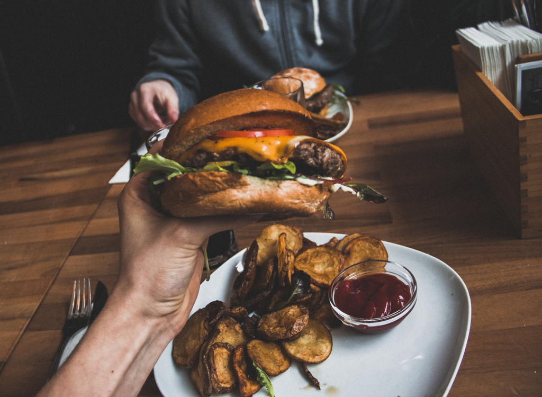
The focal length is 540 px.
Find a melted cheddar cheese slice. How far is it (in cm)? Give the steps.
Position in the image: (256, 147)
Edge pixels: (177, 160), (340, 149)
Size in pixels = sqrt((340 - 177)**2 + (160 - 149)**2) = 163 px
Real size ~ 10.9 cm
Depth = focal length * real size / size in pixels = 540 * 10.9 / 163 = 36.1 cm
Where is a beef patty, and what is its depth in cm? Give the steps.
Position in the image: (299, 157)
Edge pixels: (188, 160), (344, 163)
Size in pixels = sqrt((344 - 188)**2 + (163 - 160)**2) = 156 px
Real size ~ 10.8 cm
Depth = focal length * real size / size in pixels = 540 * 10.8 / 156 = 37.4 cm
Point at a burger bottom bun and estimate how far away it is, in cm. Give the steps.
Position in the image: (241, 196)
Edge pixels: (161, 194), (327, 197)
Size in pixels = sqrt((327 - 161)**2 + (197 - 194)**2) = 166 px
Real size ~ 11.0 cm
Depth = focal length * real size / size in pixels = 540 * 11.0 / 166 = 35.8 cm
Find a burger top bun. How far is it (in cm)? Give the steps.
Position in the image: (235, 117)
Edge pixels: (170, 129), (301, 107)
Size in pixels = sqrt((301 - 170)**2 + (129 - 107)**2) = 133 px
Real size ~ 9.4 cm
Depth = focal length * real size / size in pixels = 540 * 9.4 / 133 = 38.2 cm
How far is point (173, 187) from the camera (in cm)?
36.4
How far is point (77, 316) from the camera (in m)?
0.43
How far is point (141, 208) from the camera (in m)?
0.39
